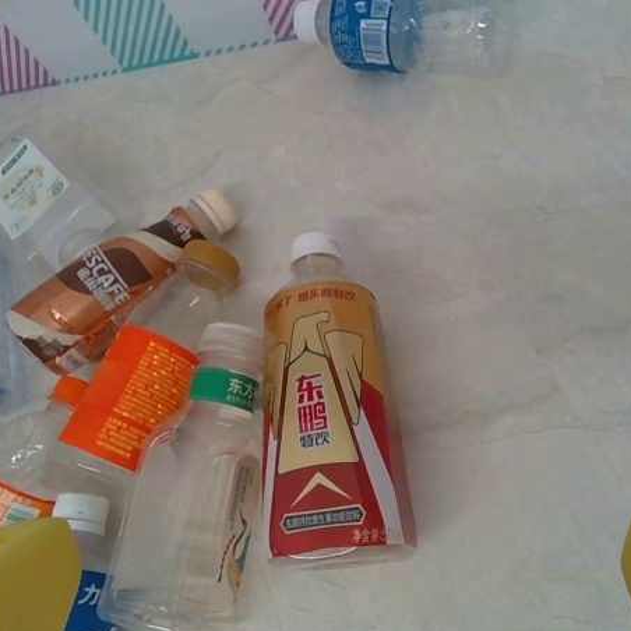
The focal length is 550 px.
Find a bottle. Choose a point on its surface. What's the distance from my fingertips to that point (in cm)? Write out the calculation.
Where the fingertips would meet: at (348, 543), depth ≈ 9.3 cm
Bottle: at (180, 554), depth ≈ 27.1 cm
Forward = object depth − fingertip depth = 27.1 − 9.3 = 17.8 cm
Right of the fingertips ≈ -8.0 cm
Down from the fingertips ≈ 7.3 cm
Total distance = √(forward² + right² + down²) = √(17.8² + (-8.0)² + 7.3²) = 20.8 cm
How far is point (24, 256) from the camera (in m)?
0.39
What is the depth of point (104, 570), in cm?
29.9
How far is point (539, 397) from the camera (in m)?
0.29
